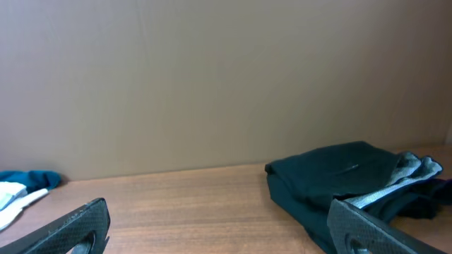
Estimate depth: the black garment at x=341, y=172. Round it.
46 cm.
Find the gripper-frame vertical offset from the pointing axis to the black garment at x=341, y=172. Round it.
20 cm down.
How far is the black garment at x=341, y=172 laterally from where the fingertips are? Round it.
23 cm right.
